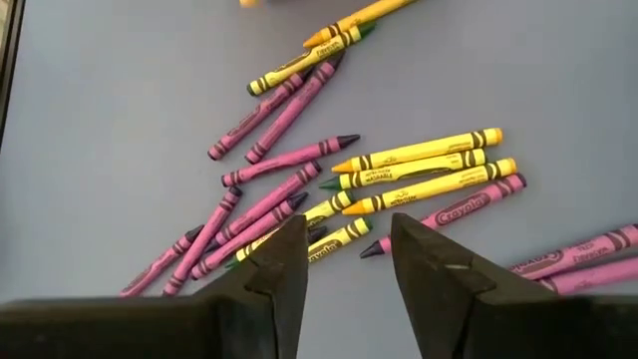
**Question:** Determine if the yellow-orange crayon at <357, 33> is positioned left of the end effector.
[1] Yes
[2] No
**Answer:** 2

**Question:** Is the pink crayon at <324, 71> at a distance of less than 0.08 meters from the tips of the gripper fingers?
[1] No
[2] Yes
**Answer:** 1

**Question:** In the end effector frame, what up/down move lines me up with the yellow-orange crayon at <357, 33>?
[1] down 0.069 meters
[2] up 0.069 meters
**Answer:** 2

**Question:** With 0.029 meters more along my pointing direction, would I still be short of the yellow crayon at <469, 178>?
[1] Yes
[2] No
**Answer:** 1

**Question:** Quick check: fingertips to the yellow-orange crayon at <357, 33>, along the approach axis, how far?
[1] 0.031 meters
[2] 0.122 meters
[3] 0.061 meters
[4] 0.016 meters
**Answer:** 2

**Question:** Tell me which way, left or right, the TCP should go for the yellow crayon at <469, 178>.
[1] left
[2] right
**Answer:** 2

